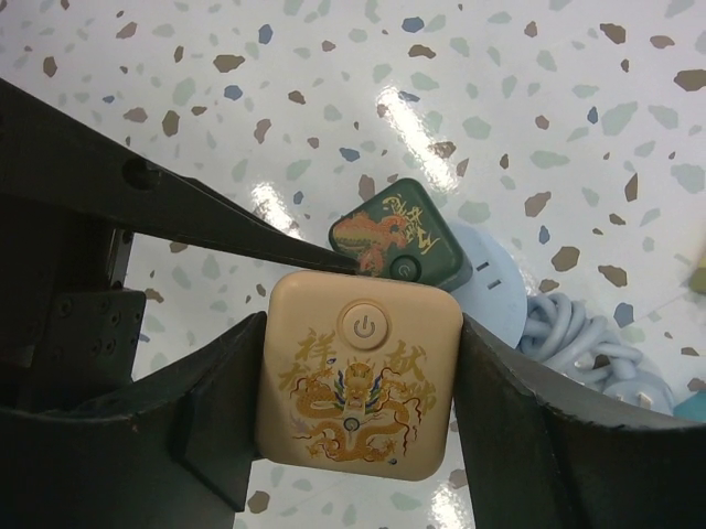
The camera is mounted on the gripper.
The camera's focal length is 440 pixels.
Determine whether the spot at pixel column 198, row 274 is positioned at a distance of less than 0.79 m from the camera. Yes
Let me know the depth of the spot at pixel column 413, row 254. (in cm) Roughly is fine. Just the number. 21
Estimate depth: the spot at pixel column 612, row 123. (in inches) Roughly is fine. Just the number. 11
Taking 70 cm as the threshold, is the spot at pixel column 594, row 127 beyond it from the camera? No
